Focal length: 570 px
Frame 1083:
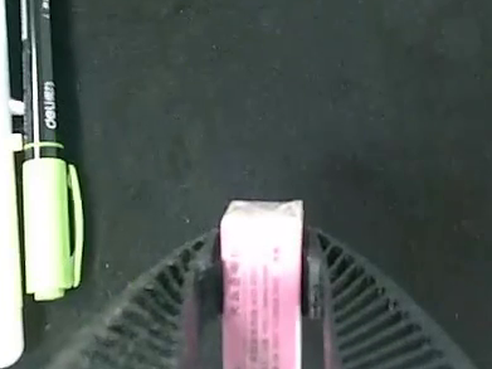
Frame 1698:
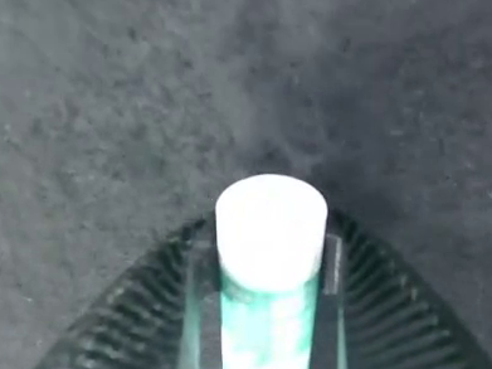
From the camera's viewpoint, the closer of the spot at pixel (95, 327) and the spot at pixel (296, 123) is the spot at pixel (95, 327).
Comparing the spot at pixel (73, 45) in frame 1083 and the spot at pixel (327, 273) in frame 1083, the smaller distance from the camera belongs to the spot at pixel (327, 273) in frame 1083.
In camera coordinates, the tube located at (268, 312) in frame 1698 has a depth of 12.2 cm.
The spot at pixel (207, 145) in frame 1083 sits 19.5 cm from the camera.
